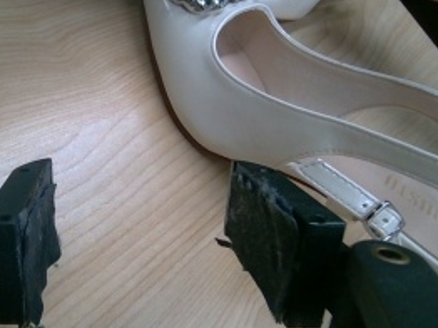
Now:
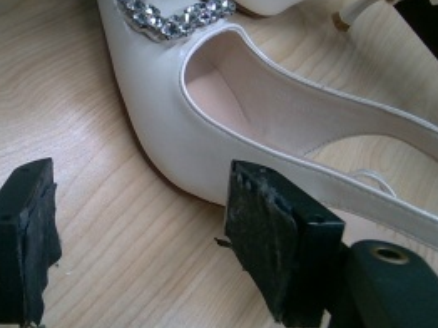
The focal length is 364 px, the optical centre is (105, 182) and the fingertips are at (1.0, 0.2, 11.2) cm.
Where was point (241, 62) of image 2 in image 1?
[266, 41]
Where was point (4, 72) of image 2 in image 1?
[54, 33]
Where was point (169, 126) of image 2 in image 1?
[200, 87]
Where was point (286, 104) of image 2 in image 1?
[306, 80]
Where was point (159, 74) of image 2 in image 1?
[193, 41]
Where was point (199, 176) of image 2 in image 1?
[226, 135]
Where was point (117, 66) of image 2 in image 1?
[154, 35]
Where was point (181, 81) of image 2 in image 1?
[213, 47]
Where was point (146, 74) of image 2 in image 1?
[181, 40]
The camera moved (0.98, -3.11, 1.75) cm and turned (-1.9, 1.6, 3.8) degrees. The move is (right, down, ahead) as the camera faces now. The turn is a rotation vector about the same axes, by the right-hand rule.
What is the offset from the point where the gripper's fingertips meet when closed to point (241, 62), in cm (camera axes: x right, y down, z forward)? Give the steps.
Same point in image 1: (266, 41)
Lens distortion: small
Without the rotation = (266, 41) rotated by (1.9, -1.6, -3.8) degrees = (246, 19)
Disparity in y = 19 − 62 = -43 px
Pixels from centre = 19 − 182 = -163 px
Depth = (focal length × move down − pixels from centre × move ahead) ÷ disparity = (364 × (-3.11) − (-163) × 1.75) ÷ (-43) = (-1132.04 − (-285.25)) ÷ (-43) = -846.79 ÷ (-43) = 19.7 cm
Right of the camera = (x − centre x) × depth ÷ focal length = (241 − 105) × 19.7 ÷ 364 = 7.4 cm
Down from the camera = (y − centre y) × depth ÷ focal length = (62 − 182) × 19.7 ÷ 364 = -6.5 cm
Offset = (right, down, depth) − fingertips = (7.4, -6.5, 19.7) − (1.0, 0.2, 11.2) = (6.4, -6.7, 8.5) cm
Between the fingers? no
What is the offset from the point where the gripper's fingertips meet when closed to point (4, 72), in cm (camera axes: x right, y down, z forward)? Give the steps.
Same point in image 1: (54, 33)
Lens distortion: small
Without the rotation = (54, 33) rotated by (1.9, -1.6, -3.8) degrees = (32, 22)
Disparity in y = 22 − 72 = -50 px
Pixels from centre = 22 − 182 = -160 px
Depth = (focal length × move down − pixels from centre × move ahead) ÷ disparity = (364 × (-3.11) − (-160) × 1.75) ÷ (-50) = (-1132.04 − (-280)) ÷ (-50) = -852.04 ÷ (-50) = 17.0 cm
Right of the camera = (x − centre x) × depth ÷ focal length = (4 − 105) × 17.0 ÷ 364 = -4.7 cm
Down from the camera = (y − centre y) × depth ÷ focal length = (72 − 182) × 17.0 ÷ 364 = -5.1 cm
Offset = (right, down, depth) − fingertips = (-4.7, -5.1, 17.0) − (1.0, 0.2, 11.2) = (-5.7, -5.3, 5.8) cm
Between the fingers? no
